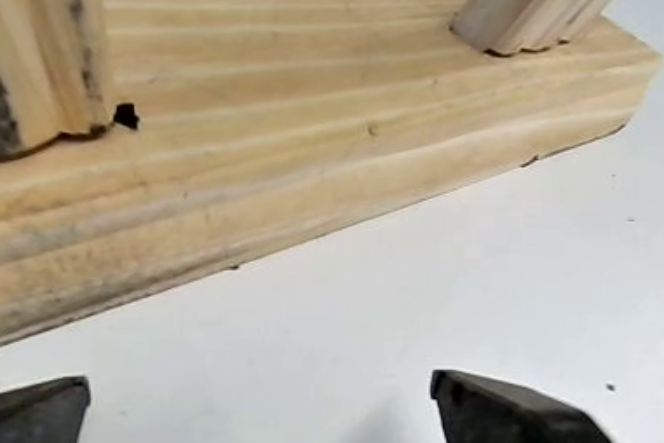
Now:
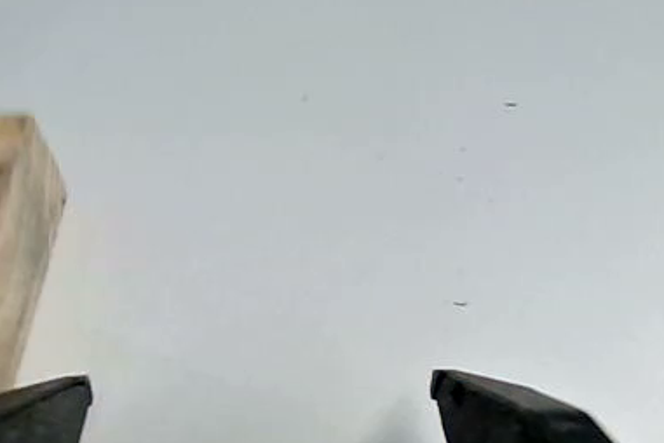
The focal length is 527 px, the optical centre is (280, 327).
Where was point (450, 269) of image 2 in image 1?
[601, 231]
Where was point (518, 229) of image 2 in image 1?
[652, 210]
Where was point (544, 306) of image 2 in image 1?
out of view
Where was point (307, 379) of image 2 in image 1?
[494, 294]
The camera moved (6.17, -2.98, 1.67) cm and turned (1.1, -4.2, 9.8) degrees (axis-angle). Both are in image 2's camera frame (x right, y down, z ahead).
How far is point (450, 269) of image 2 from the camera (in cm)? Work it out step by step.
Match in image 1: (601, 231)
Lens distortion: small
With the camera's turn undone = (601, 231) rotated by (-1.1, 4.2, -9.8) degrees = (633, 178)
Parallax in x = 633 - 450 = 183 px
Pixels from centre = 633 - 280 = 353 px
Depth = (focal length * move right - pixels from centre * move ahead) / parallax = (527 * 6.17 - 353 * 1.67) / 183 = (3251.59 - 589.51) / 183 = 2662.08 / 183 = 14.5 cm
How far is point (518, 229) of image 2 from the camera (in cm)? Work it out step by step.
Match in image 1: (652, 210)
Lens distortion: small
With the camera's turn undone = (652, 210) rotated by (-1.1, 4.2, -9.8) degrees = (684, 146)
Parallax in x = 684 - 518 = 166 px
Pixels from centre = 684 - 280 = 404 px
Depth = (focal length * move right - pixels from centre * move ahead) / parallax = (527 * 6.17 - 404 * 1.67) / 166 = (3251.59 - 674.68) / 166 = 2576.91 / 166 = 15.5 cm
